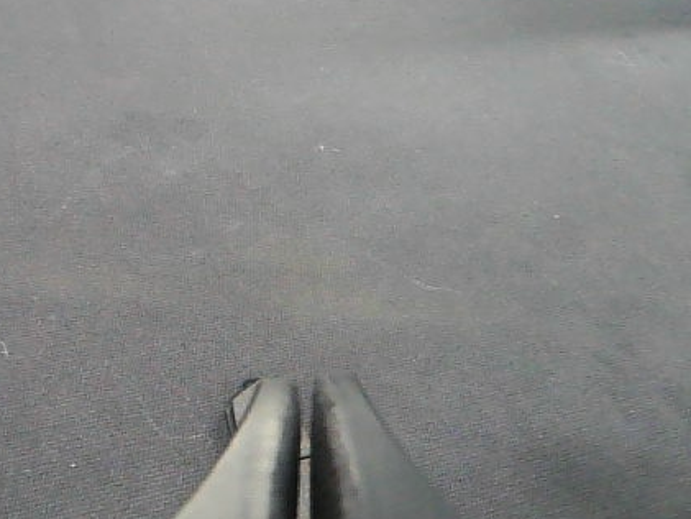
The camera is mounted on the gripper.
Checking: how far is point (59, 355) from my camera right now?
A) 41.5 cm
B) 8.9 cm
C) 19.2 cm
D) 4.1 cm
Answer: A
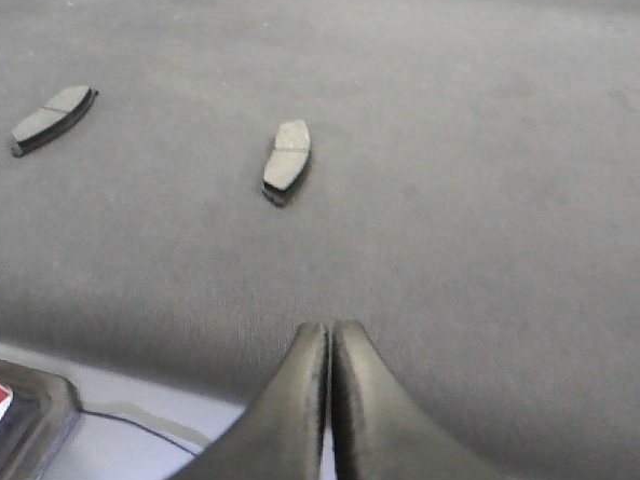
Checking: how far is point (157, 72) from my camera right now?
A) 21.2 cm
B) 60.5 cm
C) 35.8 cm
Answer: B
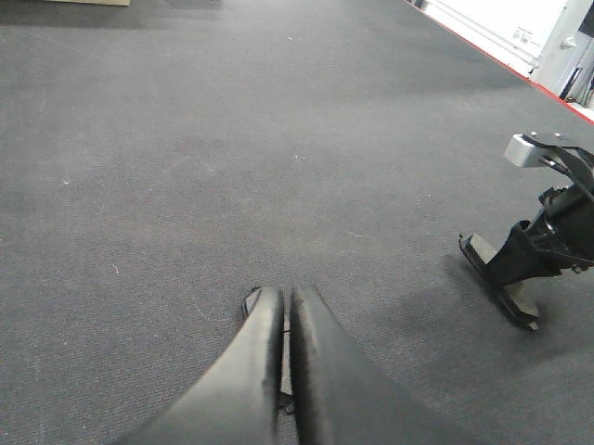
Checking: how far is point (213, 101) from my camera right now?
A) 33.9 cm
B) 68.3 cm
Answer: B
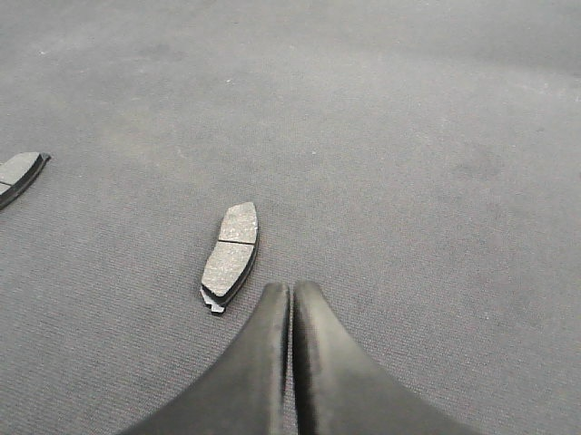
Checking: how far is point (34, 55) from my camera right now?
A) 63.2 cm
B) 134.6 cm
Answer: A
